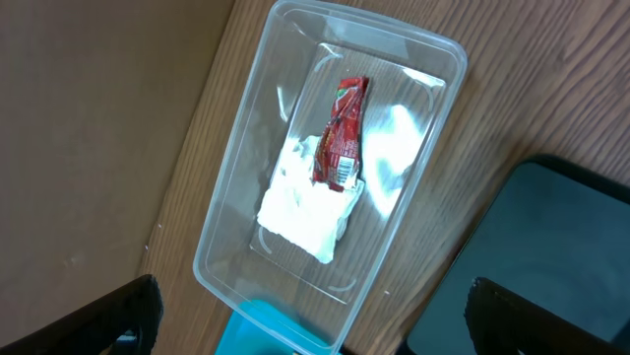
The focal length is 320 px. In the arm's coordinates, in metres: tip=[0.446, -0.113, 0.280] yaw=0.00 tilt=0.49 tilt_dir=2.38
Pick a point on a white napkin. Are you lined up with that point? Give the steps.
White napkin: pixel (305, 210)
Spot straight below the gripper: (405, 185)
Error right in the image ~ -0.120 m
Error up in the image ~ -0.037 m
Image right, in the arm's axes = (cos(yaw), sin(yaw)) = (cos(0.00), sin(0.00)) = (1.000, 0.000)
Image up, in the arm's axes = (-sin(yaw), cos(yaw)) = (0.000, 1.000)
Move = error right * image right + error up * image up = -0.120 * (1.000, 0.000) + (-0.037) * (0.000, 1.000) = (-0.120, -0.037) m
Goal = tip + move = (0.446, -0.113) + (-0.120, -0.037) = (0.326, -0.150) m
Distance to move = sqrt((-0.120)**2 + (-0.037)**2) = 0.126 m
Lined up (within 0.02 m)? 0.126 >= 0.02, so no
